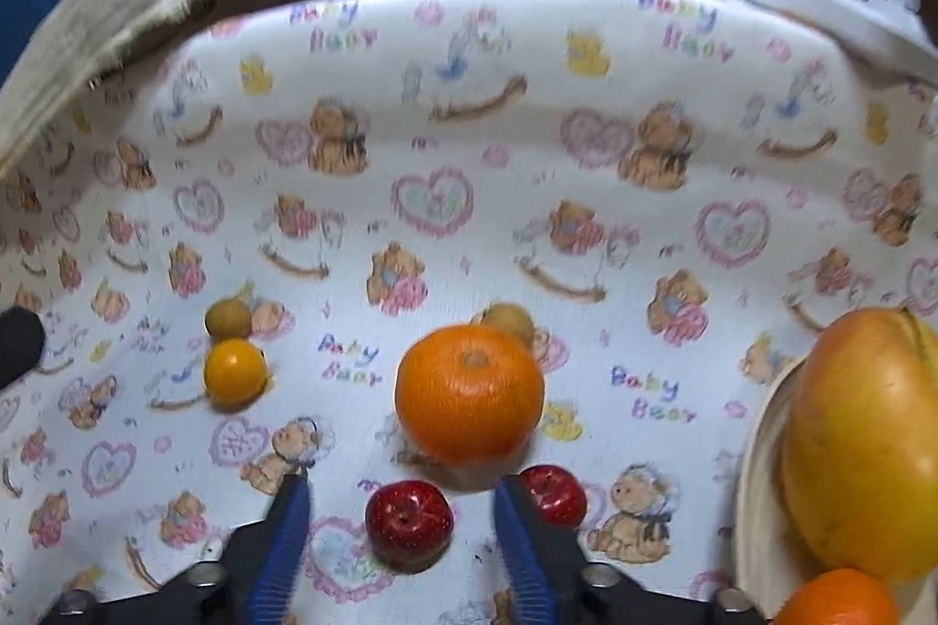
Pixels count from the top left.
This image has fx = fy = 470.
<question>Is the small yellow fruit at column 230, row 321 the wrong answer to 'which is more to the left in this image, the small yellow fruit at column 230, row 321 or the apple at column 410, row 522?'</question>
<answer>no</answer>
<question>Would nudging the apple leftward in the camera's view give it more room from the small yellow fruit at column 230, row 321?</question>
<answer>no</answer>
<question>To get the small yellow fruit at column 230, row 321 sharp after focusing on the apple, would the focus have to move farther out?</question>
<answer>yes</answer>
<question>Someone ordered these by distance from the lens, farthest first: the apple, then the small yellow fruit at column 230, row 321. Is that wrong or correct?</question>
<answer>wrong</answer>
<question>Would turning the camera to the right make the white plate at column 776, row 563 drift toward the edge of the frame?</question>
<answer>no</answer>
